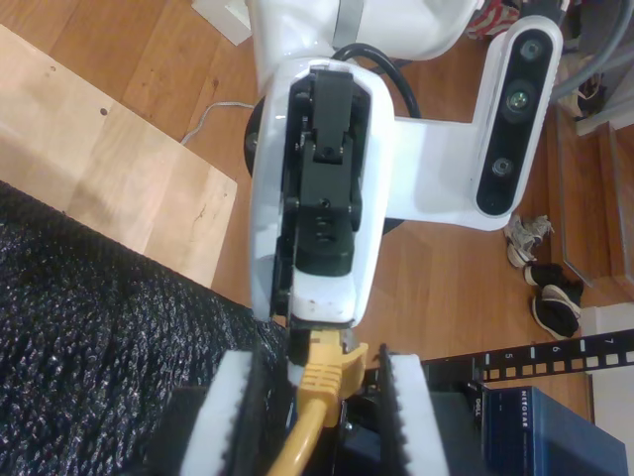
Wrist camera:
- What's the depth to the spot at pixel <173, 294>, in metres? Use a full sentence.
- The spot at pixel <173, 294> is at a depth of 0.544 m.
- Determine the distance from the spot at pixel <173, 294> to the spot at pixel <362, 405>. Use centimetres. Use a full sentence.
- The distance from the spot at pixel <173, 294> to the spot at pixel <362, 405> is 29.0 cm.
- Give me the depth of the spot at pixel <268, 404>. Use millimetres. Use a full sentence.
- In camera coordinates, the spot at pixel <268, 404> has a depth of 592 mm.
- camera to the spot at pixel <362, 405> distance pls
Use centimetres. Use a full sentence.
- The spot at pixel <362, 405> lies at roughly 71.7 cm from the camera.
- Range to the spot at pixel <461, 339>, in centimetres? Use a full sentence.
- Measured from the camera, the spot at pixel <461, 339> is 250.1 cm away.
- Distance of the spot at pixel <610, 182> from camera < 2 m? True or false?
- false
